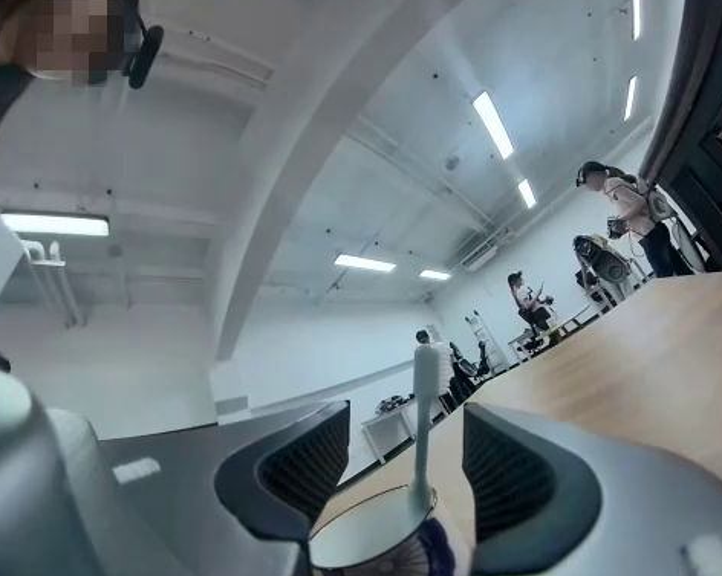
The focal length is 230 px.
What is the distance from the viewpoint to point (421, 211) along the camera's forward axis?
136.66 inches

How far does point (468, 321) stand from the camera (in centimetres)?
457.5

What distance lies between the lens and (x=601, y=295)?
1862mm

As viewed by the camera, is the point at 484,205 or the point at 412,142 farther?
the point at 484,205

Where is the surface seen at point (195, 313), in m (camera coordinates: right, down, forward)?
(-2.070, 0.302, 2.669)

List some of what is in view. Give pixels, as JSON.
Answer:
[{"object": "toothbrush", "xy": [422, 393]}, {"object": "white cup", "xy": [378, 558]}]

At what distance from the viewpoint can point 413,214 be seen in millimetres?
3485

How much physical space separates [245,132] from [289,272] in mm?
1953

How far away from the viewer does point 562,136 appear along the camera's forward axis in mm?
2753

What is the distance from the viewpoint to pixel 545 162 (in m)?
3.23

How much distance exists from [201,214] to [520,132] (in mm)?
4325

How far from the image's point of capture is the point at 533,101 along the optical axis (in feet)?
7.04

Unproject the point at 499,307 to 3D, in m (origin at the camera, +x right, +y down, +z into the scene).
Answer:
(2.804, 0.403, 4.147)

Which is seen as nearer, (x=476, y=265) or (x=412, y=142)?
(x=412, y=142)

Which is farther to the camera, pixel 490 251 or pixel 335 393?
pixel 490 251

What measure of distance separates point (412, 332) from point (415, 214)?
2358 millimetres

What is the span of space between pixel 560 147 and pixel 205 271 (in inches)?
236.65

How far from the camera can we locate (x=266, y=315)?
3226 millimetres
